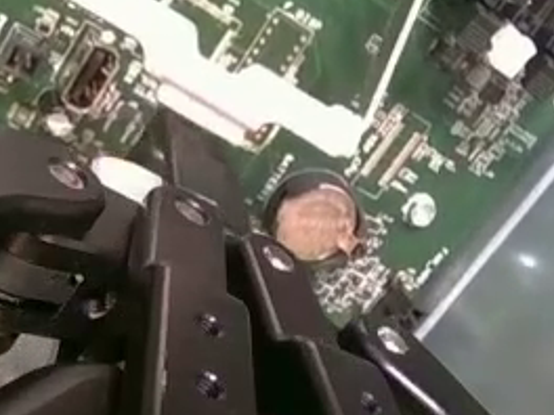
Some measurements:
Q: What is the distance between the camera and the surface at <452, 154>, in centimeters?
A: 20.3 cm.
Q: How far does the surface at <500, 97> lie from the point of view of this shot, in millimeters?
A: 199 mm.
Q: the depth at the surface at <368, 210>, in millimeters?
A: 203 mm.
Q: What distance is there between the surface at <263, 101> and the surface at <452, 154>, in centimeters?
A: 7.0 cm.
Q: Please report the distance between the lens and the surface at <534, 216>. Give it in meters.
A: 0.204 m.
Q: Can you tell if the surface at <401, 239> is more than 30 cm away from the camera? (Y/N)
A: N.
